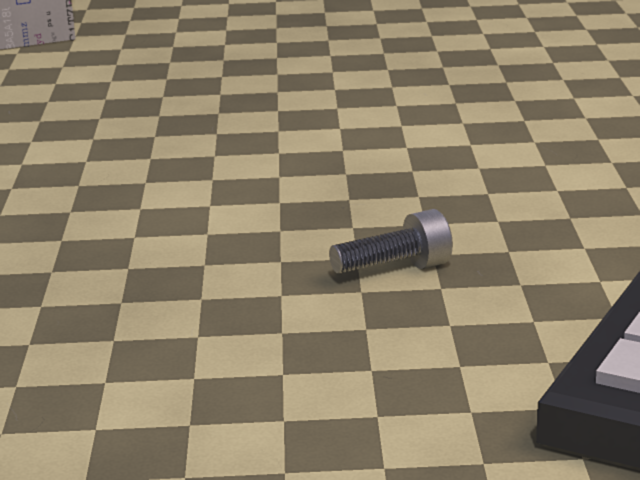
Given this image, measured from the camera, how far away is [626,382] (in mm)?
310

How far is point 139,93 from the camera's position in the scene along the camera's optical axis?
21.51 inches

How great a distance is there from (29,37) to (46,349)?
26.8 centimetres

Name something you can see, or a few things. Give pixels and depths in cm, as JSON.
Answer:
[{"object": "bolt", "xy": [411, 242], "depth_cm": 39.4}]

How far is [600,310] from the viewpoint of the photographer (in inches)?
14.75

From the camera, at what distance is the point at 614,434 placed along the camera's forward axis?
30.5 centimetres

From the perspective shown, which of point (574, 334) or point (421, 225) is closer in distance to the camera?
point (574, 334)

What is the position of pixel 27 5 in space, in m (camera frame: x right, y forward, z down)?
(-0.119, 0.599, -0.095)

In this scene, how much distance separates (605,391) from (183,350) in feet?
0.353

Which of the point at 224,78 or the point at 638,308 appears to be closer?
the point at 638,308

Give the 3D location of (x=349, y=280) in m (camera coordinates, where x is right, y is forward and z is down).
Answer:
(0.008, 0.396, 0.011)

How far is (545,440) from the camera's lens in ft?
1.030

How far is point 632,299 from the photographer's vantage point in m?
0.349

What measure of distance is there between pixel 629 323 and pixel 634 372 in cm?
2.8

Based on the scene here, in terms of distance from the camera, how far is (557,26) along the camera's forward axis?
60.7 cm

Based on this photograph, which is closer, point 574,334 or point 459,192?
point 574,334

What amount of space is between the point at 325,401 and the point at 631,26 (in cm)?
31.9

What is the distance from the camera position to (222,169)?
473mm
